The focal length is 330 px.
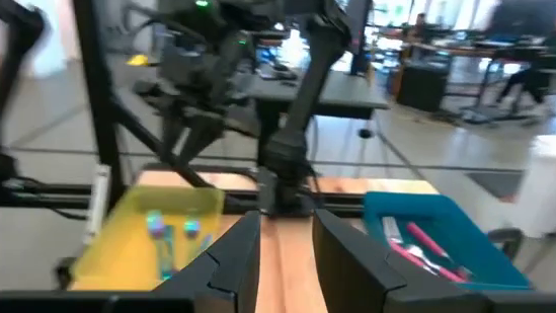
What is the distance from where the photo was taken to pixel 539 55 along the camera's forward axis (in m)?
4.069

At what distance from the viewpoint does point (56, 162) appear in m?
2.497

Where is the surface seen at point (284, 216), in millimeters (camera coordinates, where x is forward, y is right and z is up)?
(701, 12, -128)

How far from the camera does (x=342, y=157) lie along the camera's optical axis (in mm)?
3088

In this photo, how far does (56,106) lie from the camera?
360.6 centimetres

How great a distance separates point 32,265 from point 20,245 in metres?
0.215

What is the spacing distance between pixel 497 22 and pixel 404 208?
179.05 inches

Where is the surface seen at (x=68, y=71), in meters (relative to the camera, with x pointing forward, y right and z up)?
(4.804, -3.180, 1.292)

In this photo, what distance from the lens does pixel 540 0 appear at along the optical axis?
3859mm

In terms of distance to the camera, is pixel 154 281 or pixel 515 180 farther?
pixel 515 180

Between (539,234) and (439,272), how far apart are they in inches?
85.94

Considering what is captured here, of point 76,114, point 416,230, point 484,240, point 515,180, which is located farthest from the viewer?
point 76,114

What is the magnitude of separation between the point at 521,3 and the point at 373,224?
15.233 feet

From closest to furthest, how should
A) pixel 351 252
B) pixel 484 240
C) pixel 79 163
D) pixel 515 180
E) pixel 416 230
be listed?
1. pixel 351 252
2. pixel 484 240
3. pixel 416 230
4. pixel 79 163
5. pixel 515 180

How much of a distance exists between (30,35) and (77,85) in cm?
458.7

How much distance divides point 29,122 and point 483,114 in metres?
5.412

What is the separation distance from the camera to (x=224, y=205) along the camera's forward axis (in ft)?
2.266

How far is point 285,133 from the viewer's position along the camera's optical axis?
2.167 ft

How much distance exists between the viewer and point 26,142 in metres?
2.784

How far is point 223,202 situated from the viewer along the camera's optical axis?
69.5 centimetres

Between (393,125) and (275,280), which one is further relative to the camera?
(393,125)

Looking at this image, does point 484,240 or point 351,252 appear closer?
point 351,252

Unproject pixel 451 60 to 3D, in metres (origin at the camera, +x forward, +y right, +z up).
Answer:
(4.808, 2.446, 1.360)
